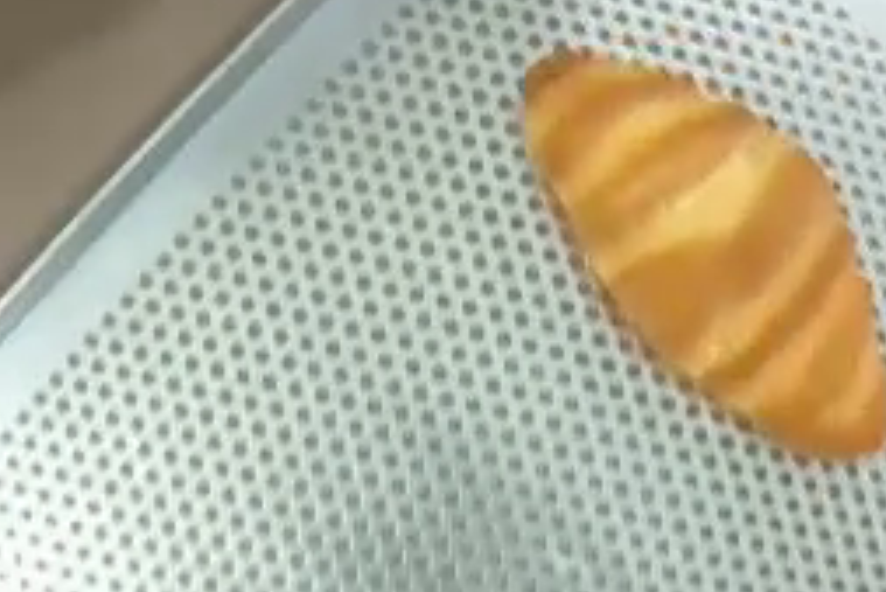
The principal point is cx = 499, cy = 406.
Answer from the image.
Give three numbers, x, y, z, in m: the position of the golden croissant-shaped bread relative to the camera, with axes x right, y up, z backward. (0.053, 0.051, -0.331)
